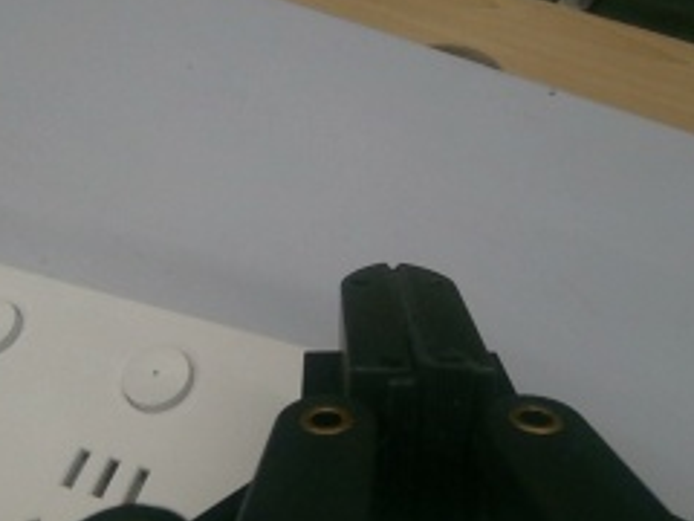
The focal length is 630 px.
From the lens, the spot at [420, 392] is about 7 centimetres away.
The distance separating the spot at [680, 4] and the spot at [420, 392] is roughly 170 centimetres.
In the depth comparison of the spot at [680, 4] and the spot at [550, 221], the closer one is the spot at [550, 221].
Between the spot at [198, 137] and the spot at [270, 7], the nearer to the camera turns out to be the spot at [198, 137].
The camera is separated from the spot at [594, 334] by 18 centimetres.
